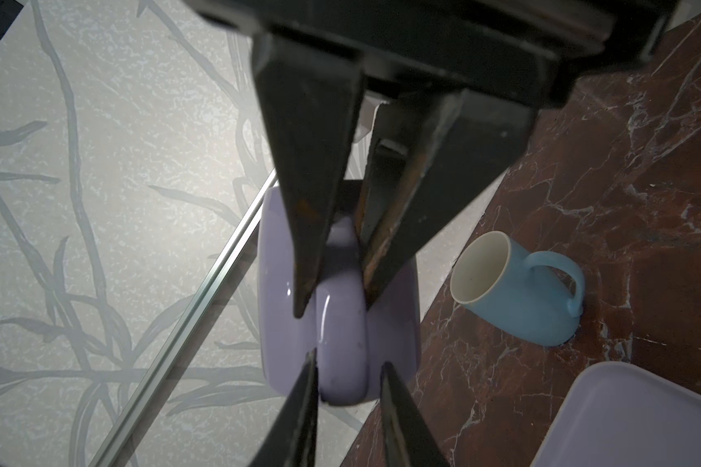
If the photo were flipped horizontally, which side would the light blue mug be on, right or left?
[A] left
[B] right
Answer: [A] left
To drag the light blue mug away from the centre of the photo, which way should it be pulled, left or right?
[A] left
[B] right
Answer: [B] right
If the teal handle were knocked straight sideways toward the closer of the photo's left and right edges, which edge would it head for, left or right?
[A] left
[B] right
Answer: [B] right
